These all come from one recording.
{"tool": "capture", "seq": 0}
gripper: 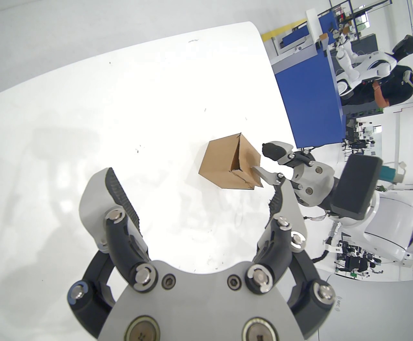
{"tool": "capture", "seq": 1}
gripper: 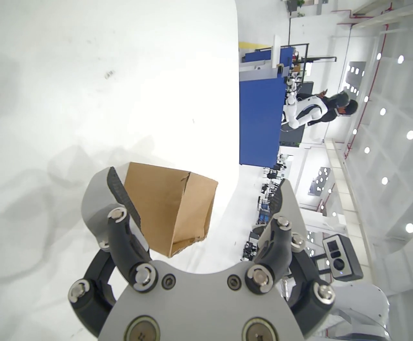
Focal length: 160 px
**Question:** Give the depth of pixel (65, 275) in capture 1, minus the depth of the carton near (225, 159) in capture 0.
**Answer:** -149 millimetres

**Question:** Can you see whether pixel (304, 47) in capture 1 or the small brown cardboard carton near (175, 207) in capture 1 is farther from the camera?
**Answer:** pixel (304, 47) in capture 1

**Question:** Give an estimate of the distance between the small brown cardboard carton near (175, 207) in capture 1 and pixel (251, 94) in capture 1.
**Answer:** about 987 millimetres

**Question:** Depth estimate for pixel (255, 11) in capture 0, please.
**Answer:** about 1950 millimetres

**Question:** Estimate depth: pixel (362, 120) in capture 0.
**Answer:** about 4853 millimetres

